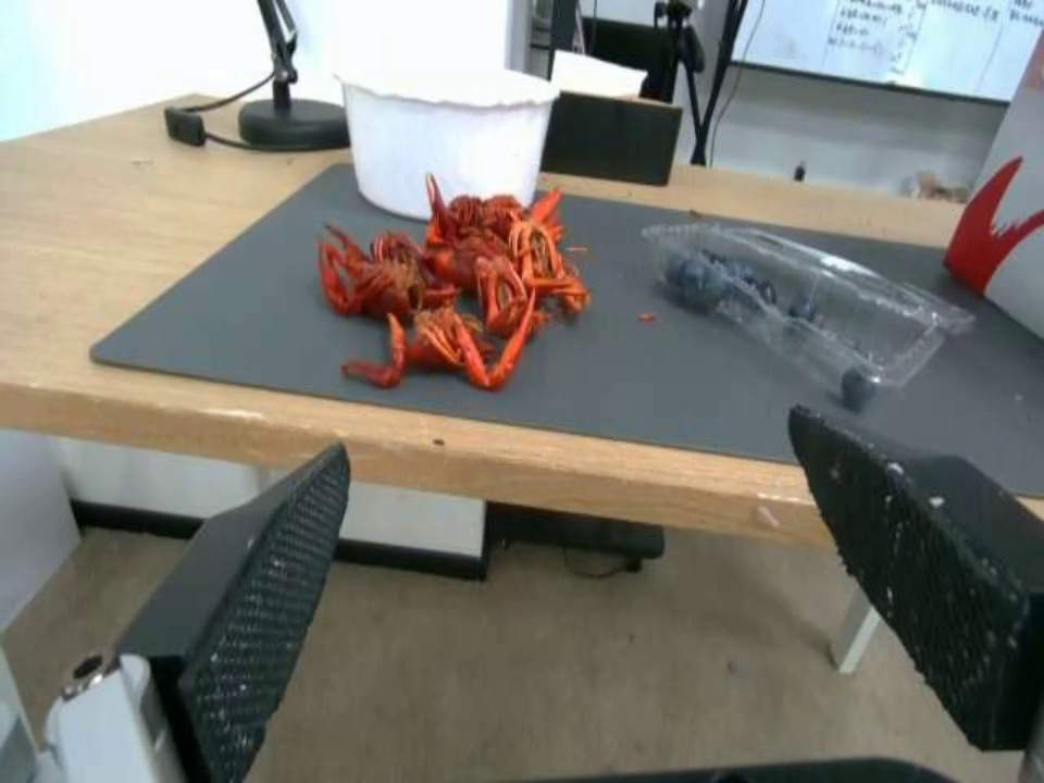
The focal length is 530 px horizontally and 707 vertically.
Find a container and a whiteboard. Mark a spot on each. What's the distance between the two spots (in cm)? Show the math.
Container: pixel (469, 128), depth ≈ 46.6 cm
Whiteboard: pixel (962, 47), depth ≈ 222.3 cm
Difference across the image ≈ 213.2 cm
Depth difference = 222.3 − 46.6 = 175.7 cm
Total distance = √(difference across the image² + depth difference²) = √(213.2² + 175.7²) = 276.3 cm
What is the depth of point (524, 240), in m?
0.425
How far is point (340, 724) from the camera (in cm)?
97.6
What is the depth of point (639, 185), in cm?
71.6
